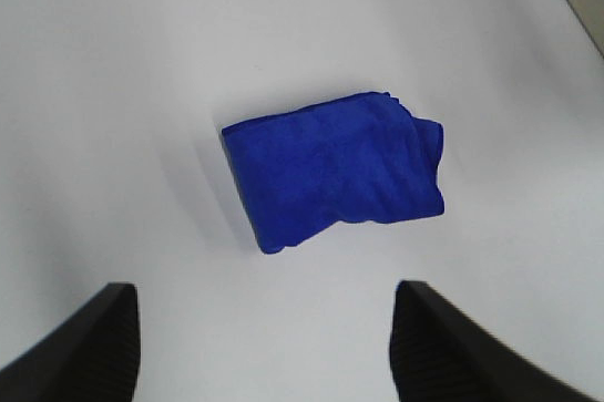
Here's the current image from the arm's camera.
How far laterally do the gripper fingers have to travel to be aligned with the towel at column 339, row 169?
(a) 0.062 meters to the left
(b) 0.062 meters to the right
b
